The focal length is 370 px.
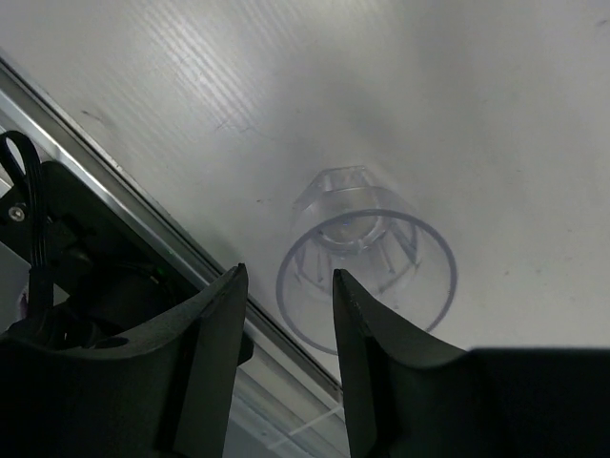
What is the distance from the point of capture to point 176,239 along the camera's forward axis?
260mm

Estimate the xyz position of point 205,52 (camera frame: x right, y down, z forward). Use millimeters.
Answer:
(-55, -100, 208)

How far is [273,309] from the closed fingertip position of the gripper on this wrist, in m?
0.152

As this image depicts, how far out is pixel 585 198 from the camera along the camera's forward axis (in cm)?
25.2

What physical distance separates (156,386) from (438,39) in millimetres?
222

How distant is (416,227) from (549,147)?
0.096m

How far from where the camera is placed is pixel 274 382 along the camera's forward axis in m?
0.326

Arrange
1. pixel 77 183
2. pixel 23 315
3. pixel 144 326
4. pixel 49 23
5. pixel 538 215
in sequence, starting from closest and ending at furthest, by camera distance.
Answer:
pixel 144 326
pixel 49 23
pixel 77 183
pixel 538 215
pixel 23 315

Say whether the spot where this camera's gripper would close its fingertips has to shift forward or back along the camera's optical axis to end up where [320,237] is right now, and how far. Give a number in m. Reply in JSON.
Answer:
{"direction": "forward", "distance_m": 0.114}

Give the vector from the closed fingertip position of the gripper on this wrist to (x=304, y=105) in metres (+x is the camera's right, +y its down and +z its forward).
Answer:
(0.006, -0.093, 0.073)

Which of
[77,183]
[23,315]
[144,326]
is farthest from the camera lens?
[23,315]

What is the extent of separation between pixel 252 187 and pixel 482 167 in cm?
15.1

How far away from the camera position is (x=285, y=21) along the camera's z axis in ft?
0.662

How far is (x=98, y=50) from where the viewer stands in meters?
0.207

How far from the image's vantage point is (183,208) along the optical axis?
0.252 m

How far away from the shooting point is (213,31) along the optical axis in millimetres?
203

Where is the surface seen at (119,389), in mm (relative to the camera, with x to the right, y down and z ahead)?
(-25, 22, 51)

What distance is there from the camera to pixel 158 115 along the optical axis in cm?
22.3

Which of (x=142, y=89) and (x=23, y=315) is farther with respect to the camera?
(x=23, y=315)

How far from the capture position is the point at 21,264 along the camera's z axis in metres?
0.269

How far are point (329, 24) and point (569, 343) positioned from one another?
1.039 ft

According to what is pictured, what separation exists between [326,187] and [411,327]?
0.166 metres

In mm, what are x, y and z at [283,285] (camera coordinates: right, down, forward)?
(-15, 41, 282)

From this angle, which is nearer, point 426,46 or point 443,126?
point 426,46

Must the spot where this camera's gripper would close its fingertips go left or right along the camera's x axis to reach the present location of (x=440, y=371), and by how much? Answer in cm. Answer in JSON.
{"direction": "right", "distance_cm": 2.0}

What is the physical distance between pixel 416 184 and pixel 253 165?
0.352 feet

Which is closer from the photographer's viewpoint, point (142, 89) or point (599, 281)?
point (142, 89)
